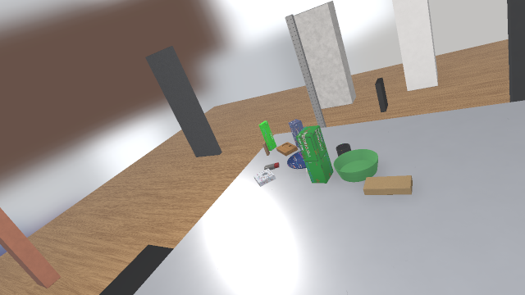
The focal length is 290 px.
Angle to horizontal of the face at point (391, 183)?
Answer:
Approximately 1 deg
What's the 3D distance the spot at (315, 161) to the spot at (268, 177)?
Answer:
Approximately 22.1 centimeters
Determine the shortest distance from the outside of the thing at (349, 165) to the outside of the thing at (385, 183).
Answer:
Approximately 1.3 centimeters
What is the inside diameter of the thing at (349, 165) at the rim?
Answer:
Approximately 13.2 centimeters
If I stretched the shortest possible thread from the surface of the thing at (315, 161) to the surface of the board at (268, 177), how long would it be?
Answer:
Approximately 15.5 centimeters
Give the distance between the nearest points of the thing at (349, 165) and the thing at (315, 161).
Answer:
Approximately 1.4 centimeters
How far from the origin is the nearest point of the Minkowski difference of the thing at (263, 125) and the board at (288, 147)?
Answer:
Approximately 3.2 centimeters
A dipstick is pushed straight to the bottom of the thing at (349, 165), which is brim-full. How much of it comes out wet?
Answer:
Approximately 3.6 centimeters
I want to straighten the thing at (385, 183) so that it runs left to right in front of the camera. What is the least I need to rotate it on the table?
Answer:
Approximately 27 deg
